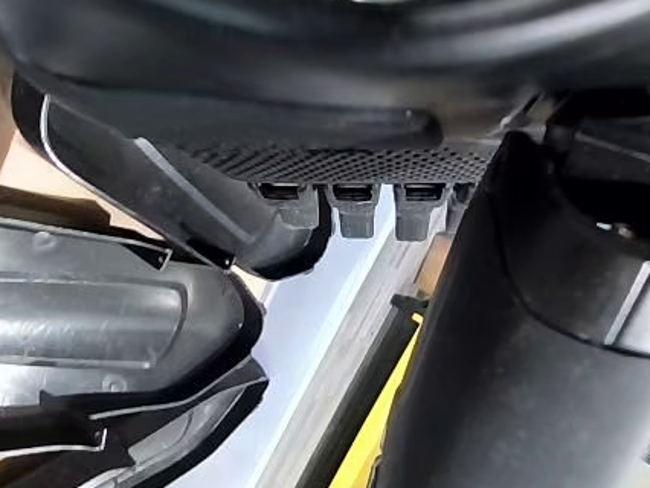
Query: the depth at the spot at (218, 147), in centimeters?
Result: It's 7.6 cm away.
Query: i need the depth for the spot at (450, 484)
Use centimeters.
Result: Roughly 6.5 cm.
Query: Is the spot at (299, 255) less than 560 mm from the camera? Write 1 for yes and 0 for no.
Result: 1
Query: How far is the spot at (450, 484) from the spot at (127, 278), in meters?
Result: My estimate is 0.307 m.
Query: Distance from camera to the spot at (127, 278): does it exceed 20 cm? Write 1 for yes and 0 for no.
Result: 1
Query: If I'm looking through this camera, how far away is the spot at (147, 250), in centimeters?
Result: I'd say 33.9 cm.
